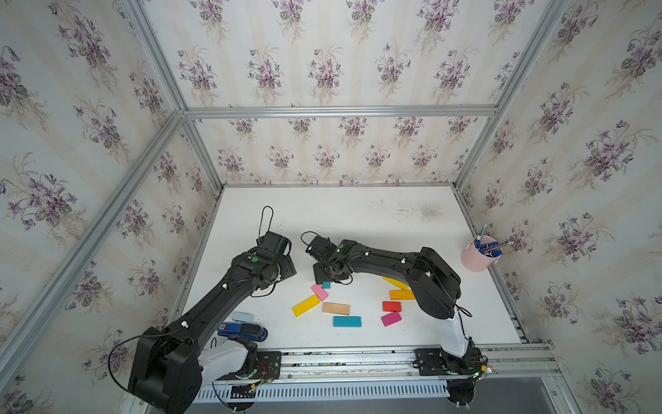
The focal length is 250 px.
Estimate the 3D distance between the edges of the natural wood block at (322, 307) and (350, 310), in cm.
9.4
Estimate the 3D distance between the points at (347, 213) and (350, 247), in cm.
47.5
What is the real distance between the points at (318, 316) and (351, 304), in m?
0.119
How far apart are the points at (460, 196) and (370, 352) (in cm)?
86.7
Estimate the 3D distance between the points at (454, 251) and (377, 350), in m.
0.470
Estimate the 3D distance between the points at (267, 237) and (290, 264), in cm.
15.6
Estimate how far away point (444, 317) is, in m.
0.513
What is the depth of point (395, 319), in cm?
83.4
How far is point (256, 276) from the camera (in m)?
0.557
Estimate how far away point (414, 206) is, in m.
1.152
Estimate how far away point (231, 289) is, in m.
0.508
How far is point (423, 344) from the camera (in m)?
0.806
